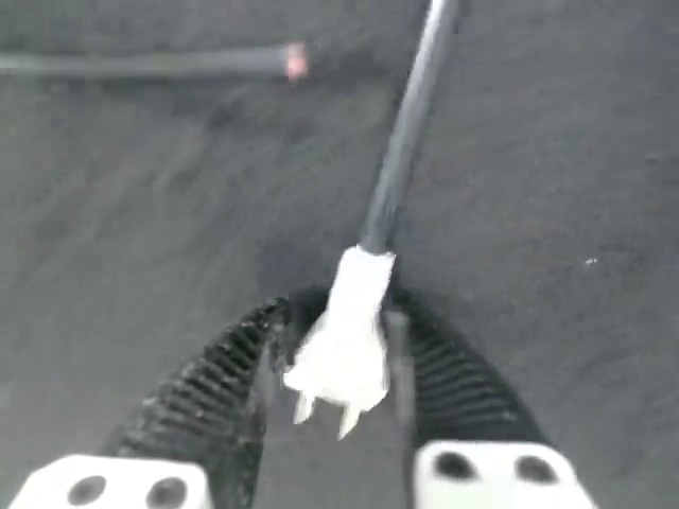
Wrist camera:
In camera coordinates, the white two-prong plug @ (342, 356) has a depth of twelve centimetres.
The depth gap between point (342, 72) and the farther point (364, 460) is six centimetres.
In this image, the depth of point (622, 293) is roughly twelve centimetres.
The camera's distance to point (325, 247) comes out to eleven centimetres.
From the look of it, point (346, 355) is eleven centimetres from the camera.
In camera coordinates, point (634, 302) has a depth of twelve centimetres.
